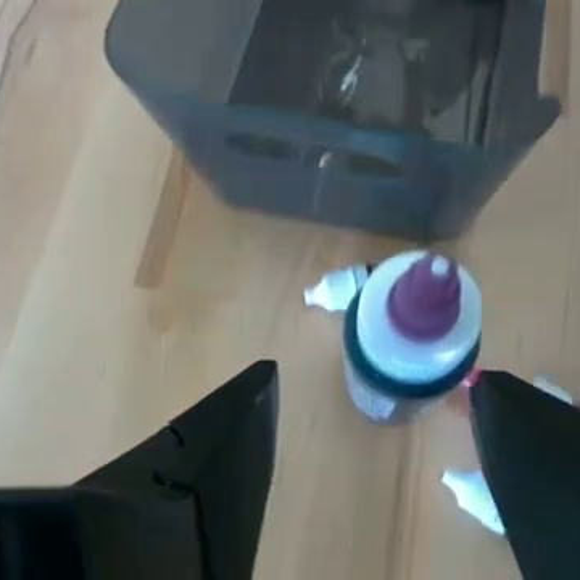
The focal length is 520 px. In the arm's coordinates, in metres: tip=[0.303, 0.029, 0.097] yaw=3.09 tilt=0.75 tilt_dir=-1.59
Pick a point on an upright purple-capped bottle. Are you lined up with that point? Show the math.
Upright purple-capped bottle: at (411, 329)
Going straight down, the gripper lands at: (367, 449)
Error right in the image ≈ 0.008 m
Error up in the image ≈ 0.015 m
Image right, in the arm's axes = (cos(yaw), sin(yaw)) = (cos(3.09), sin(3.09)) = (-0.999, 0.052)
Image up, in the arm's axes = (-sin(yaw), cos(yaw)) = (-0.052, -0.999)
Move = error right × image right + error up × image up = 0.008 × (-0.999, 0.052) + 0.015 × (-0.052, -0.999) = (-0.009, -0.015) m
New position = tip + move = (0.303, 0.029) + (-0.009, -0.015) = (0.294, 0.014) m
Distance to move = √((-0.009)² + (-0.015)²) = 0.017 m
Lined up (within 0.02 m)? 0.017 < 0.02, so yes
